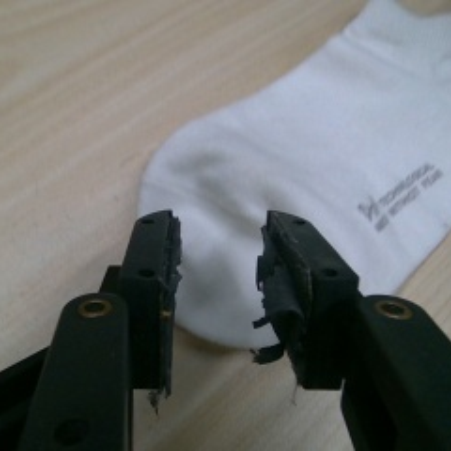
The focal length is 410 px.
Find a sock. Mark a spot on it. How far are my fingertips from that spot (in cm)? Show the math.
Where the fingertips would meet: at (219, 252), depth: about 11.4 cm
Sock: at (371, 145), depth: about 15.0 cm
Forward = object depth - fingertip depth = 15.0 - 11.4 = 3.6 cm
Right of the fingertips: about 5.9 cm
Down from the fingertips: about -3.7 cm
Total distance = sqrt(forward^2 + right^2 + down^2) = sqrt(3.6^2 + 5.9^2 + (-3.7)^2) = 7.8 cm
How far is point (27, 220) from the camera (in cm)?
12.5
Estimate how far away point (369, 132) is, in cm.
15.2
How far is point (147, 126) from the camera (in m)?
0.144
